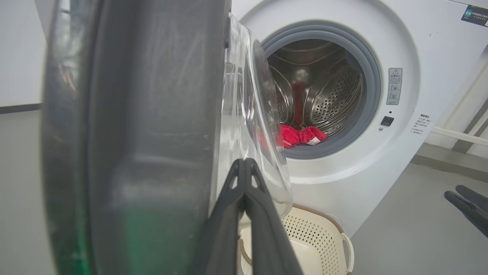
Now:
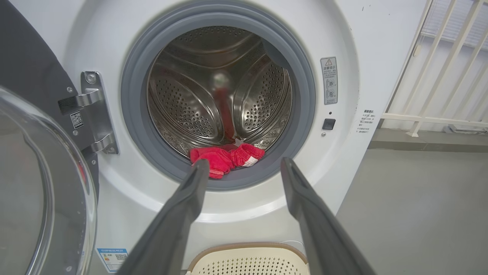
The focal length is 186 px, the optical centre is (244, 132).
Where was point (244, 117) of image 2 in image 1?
[314, 110]
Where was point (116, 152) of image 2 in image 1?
[229, 112]
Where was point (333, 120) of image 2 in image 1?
[391, 119]
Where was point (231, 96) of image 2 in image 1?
[307, 89]
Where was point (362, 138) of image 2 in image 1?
[414, 139]
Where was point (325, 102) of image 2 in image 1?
[387, 102]
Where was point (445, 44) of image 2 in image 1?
out of view
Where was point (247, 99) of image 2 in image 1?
[320, 95]
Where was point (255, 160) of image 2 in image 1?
[318, 141]
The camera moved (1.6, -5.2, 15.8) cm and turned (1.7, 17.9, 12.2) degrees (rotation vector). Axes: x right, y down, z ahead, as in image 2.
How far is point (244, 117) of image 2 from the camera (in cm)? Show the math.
Match in image 1: (314, 110)
Lens distortion: small
Without the rotation = (314, 110) rotated by (-1.7, -17.9, -12.2) degrees = (248, 109)
Disparity in y = 109 − 117 = -8 px, too small to triangulate
Depth by eye ≈ 67.2 cm
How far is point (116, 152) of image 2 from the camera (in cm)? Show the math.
Match in image 1: (229, 112)
Lens distortion: small
Without the rotation = (229, 112) rotated by (-1.7, -17.9, -12.2) degrees = (164, 127)
Disparity in x = 164 − 116 = 48 px
Pixels from centre = 164 − 244 = -80 px
Depth = (focal length × move right − pixels from centre × move ahead) / disparity = (186 × 1.6 − (-80) × 15.8) / 48 = (297.6 − (-1264)) / 48 = 1561.6 / 48 = 32.5 cm
